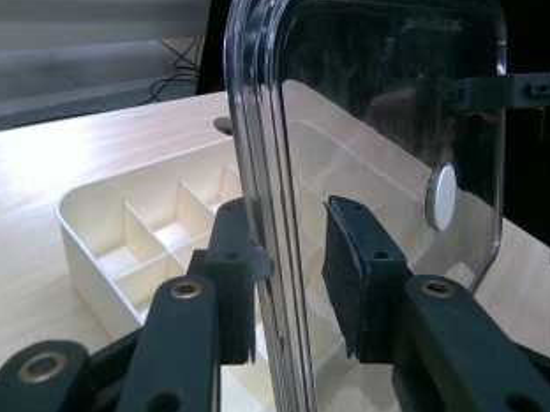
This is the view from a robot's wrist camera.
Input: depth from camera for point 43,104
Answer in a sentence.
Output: The camera is 1437 millimeters from point 43,104.
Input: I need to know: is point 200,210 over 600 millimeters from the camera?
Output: no
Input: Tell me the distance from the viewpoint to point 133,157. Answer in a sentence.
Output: The depth is 422 millimeters.
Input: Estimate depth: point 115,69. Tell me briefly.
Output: 1688 millimeters, roughly.
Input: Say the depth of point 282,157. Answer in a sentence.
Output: Point 282,157 sits about 87 millimeters away.
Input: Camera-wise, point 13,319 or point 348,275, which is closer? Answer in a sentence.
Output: Point 348,275 is in front.
